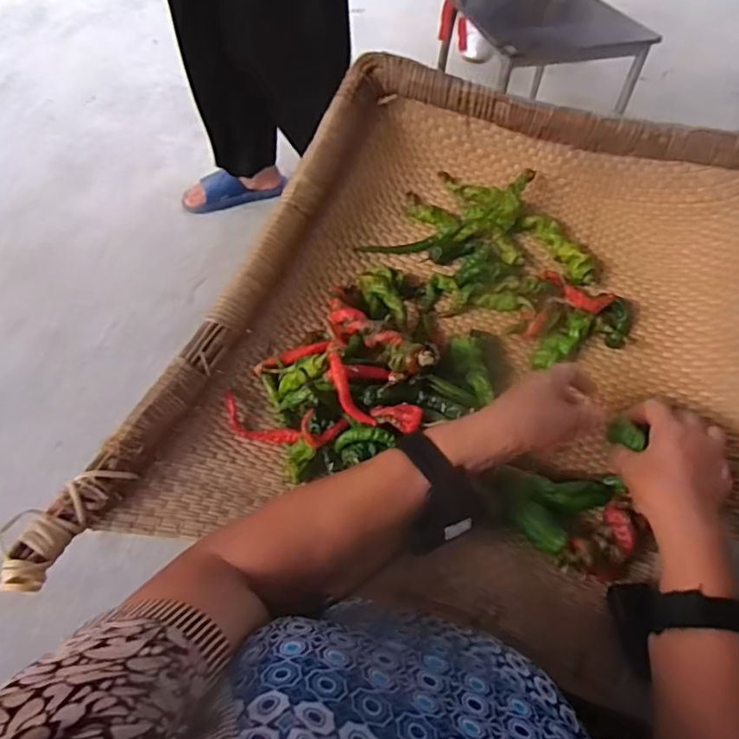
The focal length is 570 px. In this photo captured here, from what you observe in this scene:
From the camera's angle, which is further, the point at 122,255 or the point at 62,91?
the point at 62,91

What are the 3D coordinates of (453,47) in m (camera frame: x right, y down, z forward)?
(0.231, -0.880, 1.570)

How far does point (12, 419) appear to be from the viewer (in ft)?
3.465

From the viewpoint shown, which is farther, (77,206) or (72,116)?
(72,116)

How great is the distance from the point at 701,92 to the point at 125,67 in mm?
1980

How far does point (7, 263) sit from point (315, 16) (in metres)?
0.919

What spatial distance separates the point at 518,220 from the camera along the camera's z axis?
0.712 meters

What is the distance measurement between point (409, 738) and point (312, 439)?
0.301 meters

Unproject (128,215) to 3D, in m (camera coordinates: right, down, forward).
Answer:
(-0.613, -0.392, 1.462)

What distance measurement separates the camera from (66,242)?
1.399 meters

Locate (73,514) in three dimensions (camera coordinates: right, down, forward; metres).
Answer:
(-0.239, 0.117, 0.465)

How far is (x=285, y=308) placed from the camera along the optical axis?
25.14 inches

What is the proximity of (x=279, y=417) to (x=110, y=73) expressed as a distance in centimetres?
176.1

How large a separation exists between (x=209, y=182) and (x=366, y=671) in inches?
53.20

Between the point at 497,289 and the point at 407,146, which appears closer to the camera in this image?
the point at 497,289

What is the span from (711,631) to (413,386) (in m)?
0.307

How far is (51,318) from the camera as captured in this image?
124.0cm

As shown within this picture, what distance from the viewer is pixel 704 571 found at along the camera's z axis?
1.346 feet

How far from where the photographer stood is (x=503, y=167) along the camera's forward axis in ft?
2.444

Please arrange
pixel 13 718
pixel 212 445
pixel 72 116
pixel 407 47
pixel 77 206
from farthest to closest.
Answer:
pixel 407 47
pixel 72 116
pixel 77 206
pixel 212 445
pixel 13 718

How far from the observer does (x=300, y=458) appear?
0.541 meters

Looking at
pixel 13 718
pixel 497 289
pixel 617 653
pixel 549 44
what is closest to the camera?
pixel 13 718

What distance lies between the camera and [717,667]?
1.262 feet
